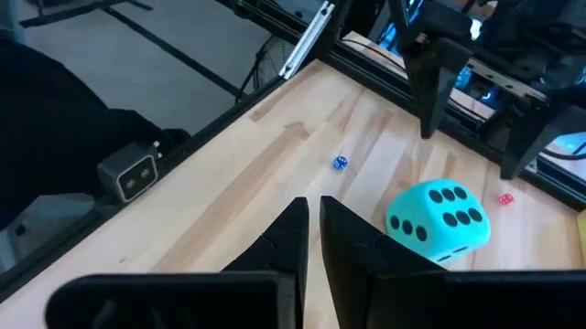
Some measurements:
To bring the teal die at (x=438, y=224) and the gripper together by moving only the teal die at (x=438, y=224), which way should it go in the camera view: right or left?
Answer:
left
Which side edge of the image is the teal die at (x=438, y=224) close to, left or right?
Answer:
right
